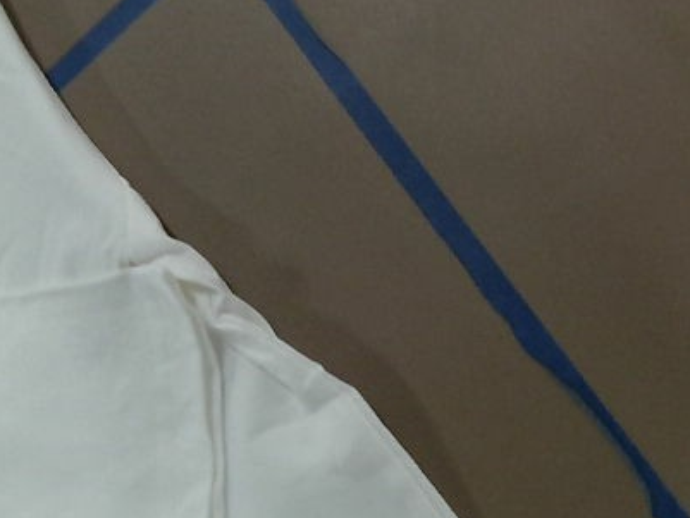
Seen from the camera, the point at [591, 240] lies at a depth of 25 cm.
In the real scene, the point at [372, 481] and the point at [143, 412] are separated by 9 cm, point to point.
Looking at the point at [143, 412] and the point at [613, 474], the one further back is the point at [143, 412].
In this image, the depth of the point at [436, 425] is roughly 26 cm.
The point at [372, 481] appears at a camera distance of 26 cm.
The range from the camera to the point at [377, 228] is 27 cm.
